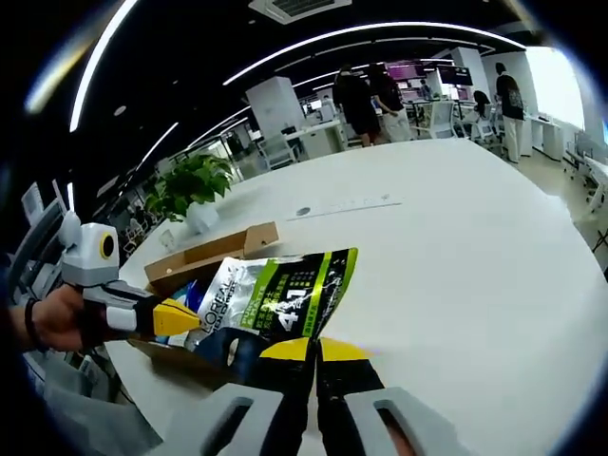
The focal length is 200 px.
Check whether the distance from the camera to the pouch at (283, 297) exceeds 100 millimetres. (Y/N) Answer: Y
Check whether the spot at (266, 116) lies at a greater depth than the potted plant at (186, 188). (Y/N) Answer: Y
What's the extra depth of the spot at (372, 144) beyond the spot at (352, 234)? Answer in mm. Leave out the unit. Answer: 2117
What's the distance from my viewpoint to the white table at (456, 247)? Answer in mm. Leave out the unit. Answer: 262
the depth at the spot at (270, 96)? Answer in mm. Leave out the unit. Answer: 4179
